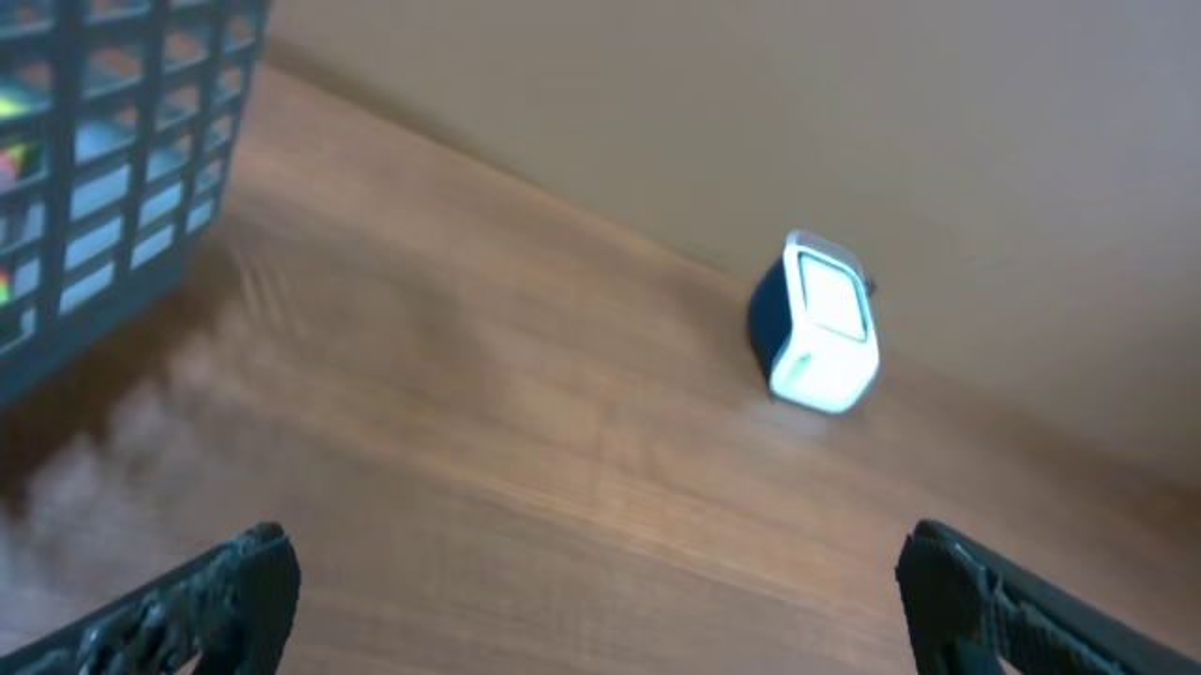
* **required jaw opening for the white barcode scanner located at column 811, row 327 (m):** 0.10
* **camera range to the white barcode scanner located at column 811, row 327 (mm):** 484
